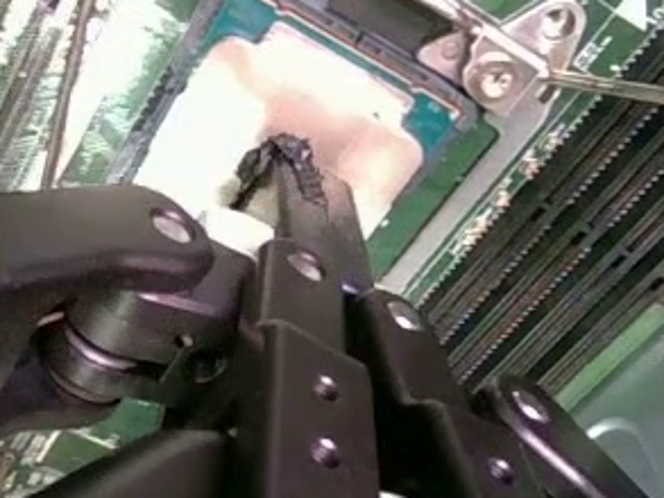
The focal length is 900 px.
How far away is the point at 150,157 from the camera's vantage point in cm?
15.9

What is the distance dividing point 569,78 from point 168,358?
8.3cm

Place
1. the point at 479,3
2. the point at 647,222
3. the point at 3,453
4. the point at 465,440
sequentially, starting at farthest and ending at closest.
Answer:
the point at 3,453, the point at 647,222, the point at 479,3, the point at 465,440

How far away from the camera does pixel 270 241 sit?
0.409 feet

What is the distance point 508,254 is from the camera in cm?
18.1

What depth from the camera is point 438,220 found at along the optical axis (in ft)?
0.582

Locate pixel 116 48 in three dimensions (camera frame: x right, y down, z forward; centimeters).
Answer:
(-3.8, -3.5, 15.4)

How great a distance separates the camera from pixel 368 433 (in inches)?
3.60

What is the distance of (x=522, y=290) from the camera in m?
0.187

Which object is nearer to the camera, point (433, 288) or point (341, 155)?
point (341, 155)

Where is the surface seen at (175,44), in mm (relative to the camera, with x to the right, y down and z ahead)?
(-27, -36, 155)

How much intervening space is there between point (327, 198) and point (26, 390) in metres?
0.061

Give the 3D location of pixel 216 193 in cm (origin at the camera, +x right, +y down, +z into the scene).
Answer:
(-2.1, -1.0, 16.3)

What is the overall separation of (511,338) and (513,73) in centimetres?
6.1

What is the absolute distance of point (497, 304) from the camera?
0.617 feet

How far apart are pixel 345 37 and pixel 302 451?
0.089 metres

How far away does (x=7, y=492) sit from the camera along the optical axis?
21.3 centimetres

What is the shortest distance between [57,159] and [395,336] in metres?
0.080

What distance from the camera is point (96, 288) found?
100mm

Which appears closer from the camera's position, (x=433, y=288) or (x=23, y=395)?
(x=23, y=395)

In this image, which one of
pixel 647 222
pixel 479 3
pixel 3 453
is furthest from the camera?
pixel 3 453

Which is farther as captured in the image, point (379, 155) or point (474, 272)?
point (474, 272)

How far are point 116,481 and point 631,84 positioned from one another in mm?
101
